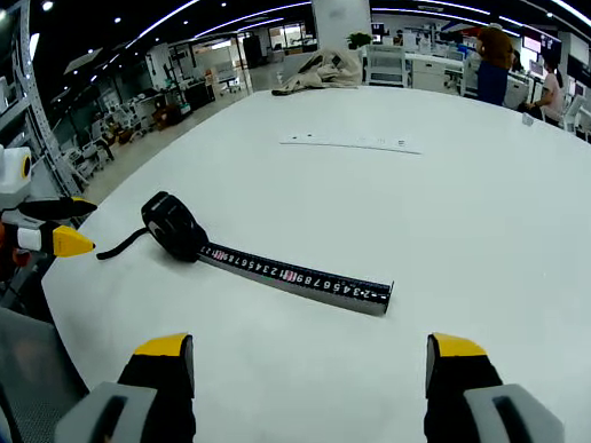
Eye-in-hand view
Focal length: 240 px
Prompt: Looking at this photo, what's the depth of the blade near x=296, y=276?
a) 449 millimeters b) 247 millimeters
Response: b) 247 millimeters

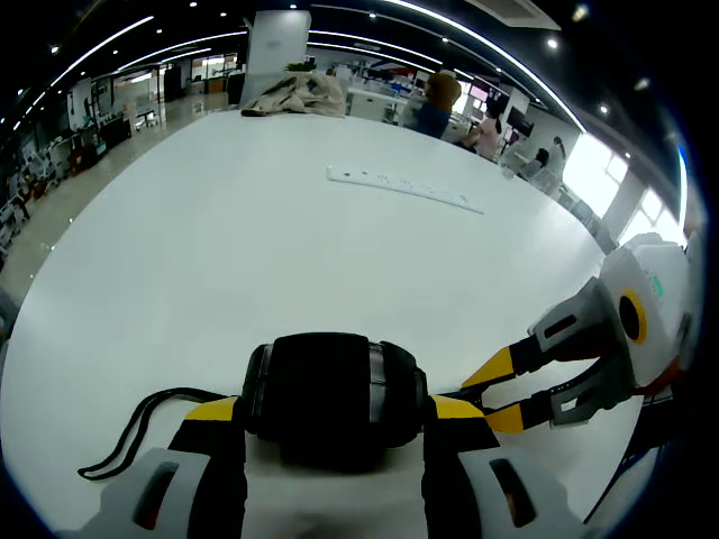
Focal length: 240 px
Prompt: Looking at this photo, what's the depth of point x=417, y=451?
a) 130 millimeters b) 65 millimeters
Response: a) 130 millimeters

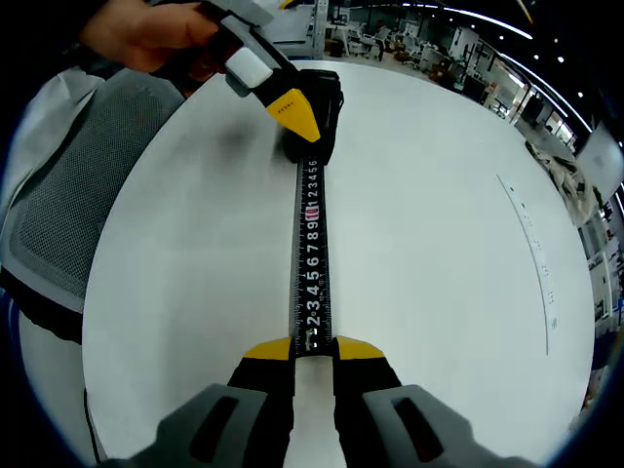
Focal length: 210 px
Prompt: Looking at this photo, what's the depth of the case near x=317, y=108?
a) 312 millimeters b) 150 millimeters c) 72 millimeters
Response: b) 150 millimeters

